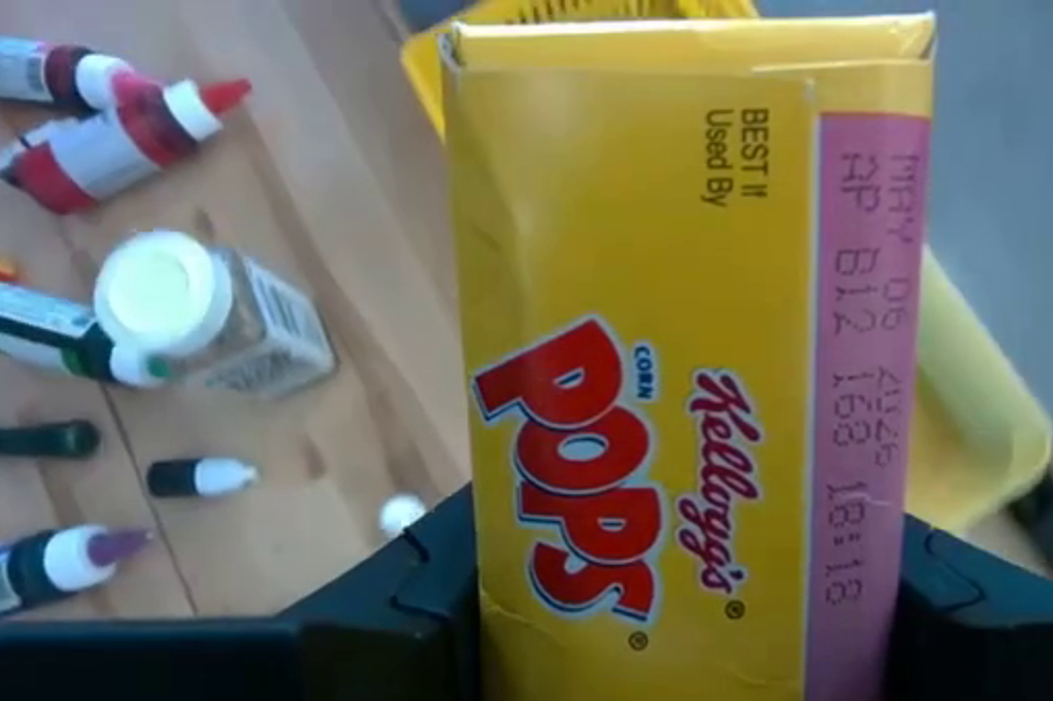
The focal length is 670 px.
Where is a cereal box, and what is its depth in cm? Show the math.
Pixel: (689, 185)
Edge pixels: (469, 387), (914, 379)
Apparent size = sqrt((914 - 469)^2 + (387 - 379)^2) = 445 px
Actual size: about 3.7 cm
Distance from the camera = focal length * actual size / apparent size = 670 * 3.7 / 445 = 5.6 cm
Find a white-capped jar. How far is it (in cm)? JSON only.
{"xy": [193, 302], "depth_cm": 23.6}
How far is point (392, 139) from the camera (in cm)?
36.2
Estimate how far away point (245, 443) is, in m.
0.33
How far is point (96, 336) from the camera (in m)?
0.32
